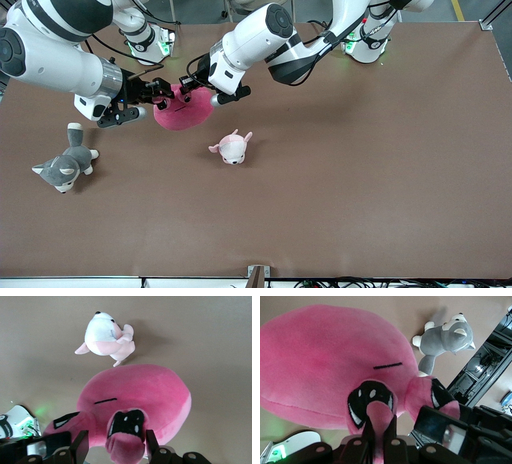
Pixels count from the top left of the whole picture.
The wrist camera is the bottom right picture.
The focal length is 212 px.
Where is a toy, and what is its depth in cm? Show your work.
Location: (327, 368)
Edge pixels: (328, 428), (383, 319)
Span in the image = sqrt((383 - 328)^2 + (428 - 319)^2) = 122 px
Real span: about 11.8 cm
Depth = focal length * real span / span in the image = 212 * 11.8 / 122 = 20.5 cm
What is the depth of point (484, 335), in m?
1.08
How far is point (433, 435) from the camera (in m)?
0.19
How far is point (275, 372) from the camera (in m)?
0.19
